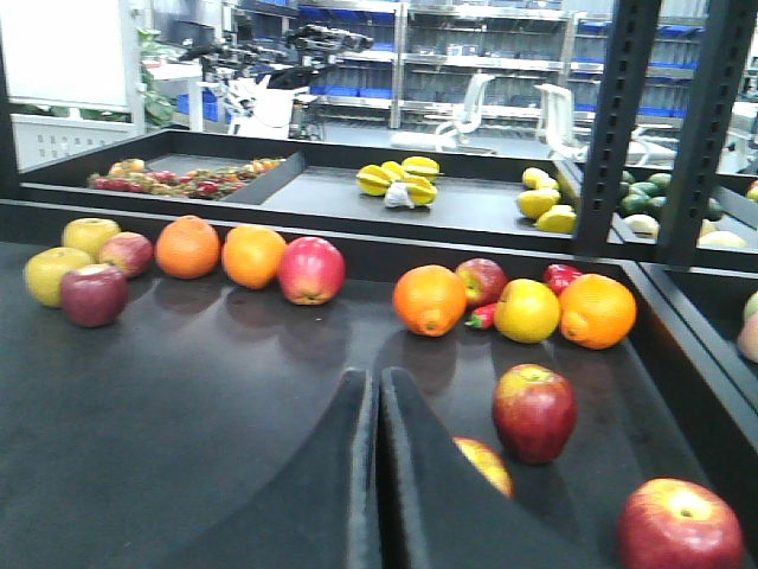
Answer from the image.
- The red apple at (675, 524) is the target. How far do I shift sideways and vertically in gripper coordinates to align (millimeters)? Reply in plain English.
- The in-plane displacement from the gripper axis to the red apple at (675, 524) amounts to 201 mm to the right and 228 mm down.
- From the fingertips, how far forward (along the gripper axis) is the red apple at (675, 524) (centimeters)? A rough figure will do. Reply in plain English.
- Counting only the direction the gripper points, the red apple at (675, 524) is ahead of the jaw tips by 20 cm.
